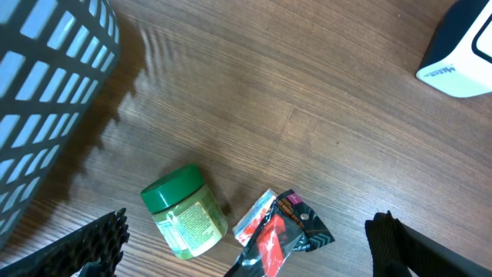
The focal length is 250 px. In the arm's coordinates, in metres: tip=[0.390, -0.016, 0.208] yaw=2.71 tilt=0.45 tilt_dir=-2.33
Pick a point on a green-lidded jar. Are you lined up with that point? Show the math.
Green-lidded jar: at (178, 198)
Going straight down, the gripper lands at: (218, 159)
Offset right in the picture: about -0.041 m
Offset up in the picture: about -0.030 m
Picture right, in the arm's axes = (cos(yaw), sin(yaw)) = (cos(2.71), sin(2.71)) = (-0.908, 0.418)
Picture up, in the arm's axes = (-sin(yaw), cos(yaw)) = (-0.418, -0.908)
Move = offset right * picture right + offset up * picture up = -0.041 * (-0.908, 0.418) + (-0.030) * (-0.418, -0.908) = (0.050, 0.010) m
Target = tip + move = (0.390, -0.016) + (0.050, 0.010) = (0.440, -0.006) m
Length of the move = sqrt(0.050^2 + 0.010^2) = 0.051 m
Lined up (within 0.02 m)? 0.051 >= 0.02, so no
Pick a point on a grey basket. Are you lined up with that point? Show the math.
Grey basket: at (60, 34)
Going straight down, the gripper lands at: (218, 159)
Offset right in the picture: about -0.103 m
Offset up in the picture: about 0.095 m
Picture right, in the arm's axes = (cos(yaw), sin(yaw)) = (cos(2.71), sin(2.71)) = (-0.908, 0.418)
Picture up, in the arm's axes = (-sin(yaw), cos(yaw)) = (-0.418, -0.908)
Move = offset right * picture right + offset up * picture up = -0.103 * (-0.908, 0.418) + 0.095 * (-0.418, -0.908) = (0.054, -0.129) m
Target = tip + move = (0.390, -0.016) + (0.054, -0.129) = (0.444, -0.145) m
Length of the move = sqrt(0.054^2 + (-0.129)^2) = 0.140 m
Lined up (within 0.02 m)? 0.140 >= 0.02, so no
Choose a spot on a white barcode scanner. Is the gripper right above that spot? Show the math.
White barcode scanner: at (455, 70)
Going straight down, the gripper lands at: (218, 159)
Offset right in the picture: about 0.285 m
Offset up in the picture: about 0.113 m
Picture right, in the arm's axes = (cos(yaw), sin(yaw)) = (cos(2.71), sin(2.71)) = (-0.908, 0.418)
Picture up, in the arm's axes = (-sin(yaw), cos(yaw)) = (-0.418, -0.908)
Move = offset right * picture right + offset up * picture up = 0.285 * (-0.908, 0.418) + 0.113 * (-0.418, -0.908) = (-0.306, 0.017) m
Target = tip + move = (0.390, -0.016) + (-0.306, 0.017) = (0.084, 0.001) m
Length of the move = sqrt((-0.306)^2 + 0.017^2) = 0.306 m
Lined up (within 0.02 m)? 0.306 >= 0.02, so no
